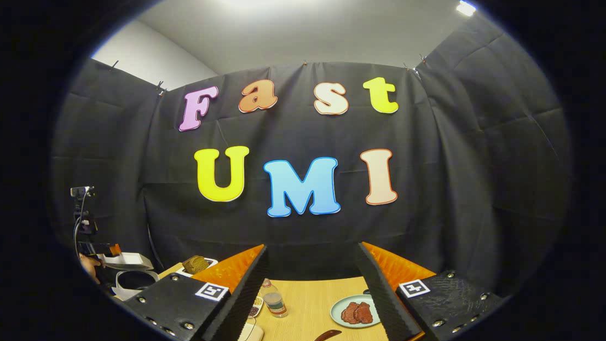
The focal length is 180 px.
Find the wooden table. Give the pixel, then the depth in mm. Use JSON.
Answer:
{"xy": [315, 300], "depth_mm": 466}

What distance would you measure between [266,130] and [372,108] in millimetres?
591

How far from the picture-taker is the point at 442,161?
0.742 metres

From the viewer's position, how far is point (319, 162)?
80.2 cm

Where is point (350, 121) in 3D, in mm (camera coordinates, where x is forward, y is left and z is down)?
(849, -240, -289)

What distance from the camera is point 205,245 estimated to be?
740 millimetres

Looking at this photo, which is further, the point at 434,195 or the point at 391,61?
the point at 391,61

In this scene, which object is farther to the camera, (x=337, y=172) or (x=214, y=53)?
(x=214, y=53)

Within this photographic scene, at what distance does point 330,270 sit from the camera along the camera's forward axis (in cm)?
70.5

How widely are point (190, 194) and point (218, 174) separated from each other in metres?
0.207

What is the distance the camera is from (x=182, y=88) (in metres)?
0.870

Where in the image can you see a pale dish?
(252, 336)

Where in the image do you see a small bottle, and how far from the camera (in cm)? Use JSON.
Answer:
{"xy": [273, 300], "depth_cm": 36.3}

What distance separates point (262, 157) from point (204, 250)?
65.3 centimetres

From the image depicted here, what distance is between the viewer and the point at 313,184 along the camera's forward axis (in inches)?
30.76

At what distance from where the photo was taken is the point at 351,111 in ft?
2.830

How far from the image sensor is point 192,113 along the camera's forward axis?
85.2 centimetres

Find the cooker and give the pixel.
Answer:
[133, 279]

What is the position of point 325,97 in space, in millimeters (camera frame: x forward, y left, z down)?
(881, -119, -453)

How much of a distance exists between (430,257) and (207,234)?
46.70 inches
